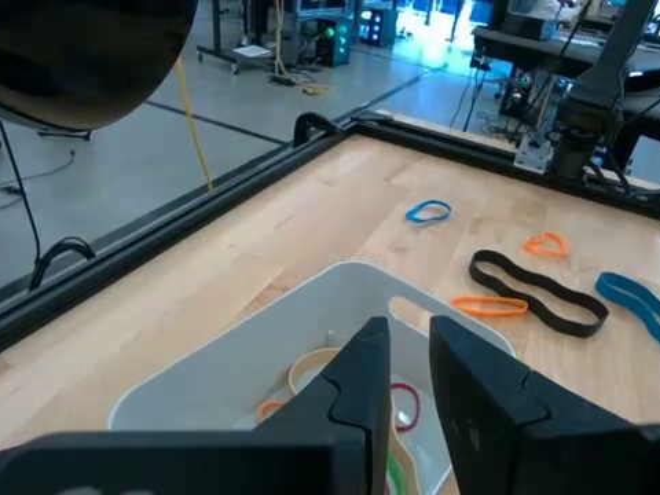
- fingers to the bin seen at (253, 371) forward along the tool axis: 6 inches
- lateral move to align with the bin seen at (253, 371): left: 3 inches
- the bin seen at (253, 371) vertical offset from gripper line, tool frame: down: 4 inches
